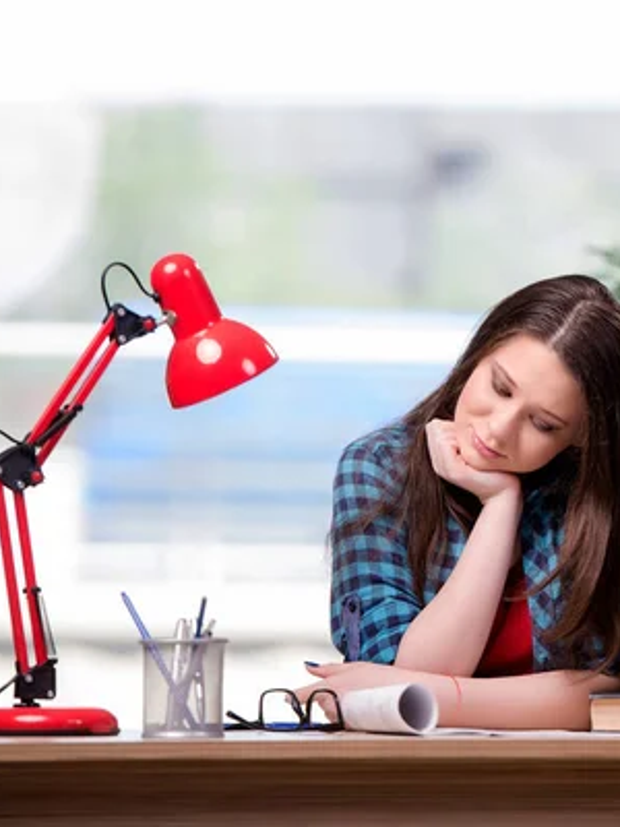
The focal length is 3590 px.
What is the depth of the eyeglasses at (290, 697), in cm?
389.9
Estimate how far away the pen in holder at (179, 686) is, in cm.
372.3
